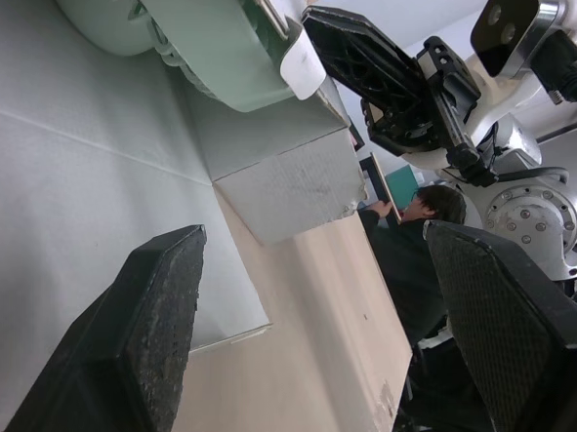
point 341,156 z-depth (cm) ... 21.7
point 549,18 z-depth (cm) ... 16.1
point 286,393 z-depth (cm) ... 20.3
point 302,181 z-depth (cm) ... 22.5
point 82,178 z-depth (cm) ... 12.2
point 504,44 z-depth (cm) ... 17.9
